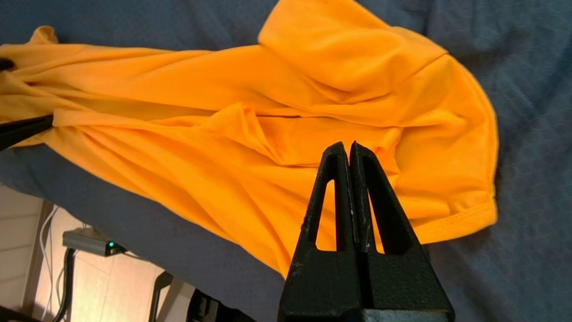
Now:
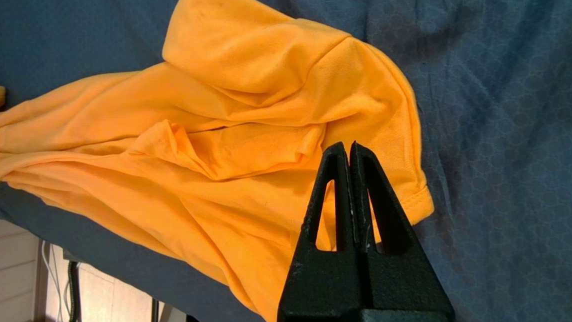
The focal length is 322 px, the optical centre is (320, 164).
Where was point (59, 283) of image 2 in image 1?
[53, 270]
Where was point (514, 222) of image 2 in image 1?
[549, 220]
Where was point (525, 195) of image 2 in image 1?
[560, 197]
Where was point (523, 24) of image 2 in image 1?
[567, 50]
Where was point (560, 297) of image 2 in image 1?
out of view
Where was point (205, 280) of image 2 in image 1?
[242, 262]
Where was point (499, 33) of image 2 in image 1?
[545, 55]
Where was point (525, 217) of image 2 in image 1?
[559, 216]
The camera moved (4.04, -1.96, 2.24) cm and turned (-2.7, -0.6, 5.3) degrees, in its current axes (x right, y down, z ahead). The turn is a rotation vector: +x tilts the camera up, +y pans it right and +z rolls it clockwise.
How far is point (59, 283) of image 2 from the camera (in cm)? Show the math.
Match in image 1: (53, 270)
Lens distortion: too large to triangulate
Depth by eye ~ 128.8 cm
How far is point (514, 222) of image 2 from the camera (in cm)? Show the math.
Match in image 1: (549, 220)
Lens distortion: small
Corrected for the turn = (549, 220) rotated by (2.7, 0.6, -5.3) degrees = (556, 183)
Shift in x = 556 - 514 = 42 px
Pixels from centre = 556 - 320 = 236 px
Depth = (focal length * move right - pixels from centre * move ahead) / shift = (322 * 4.04 - 236 * 2.24) / 42 = (1300.88 - 528.64) / 42 = 772.24 / 42 = 18.4 cm
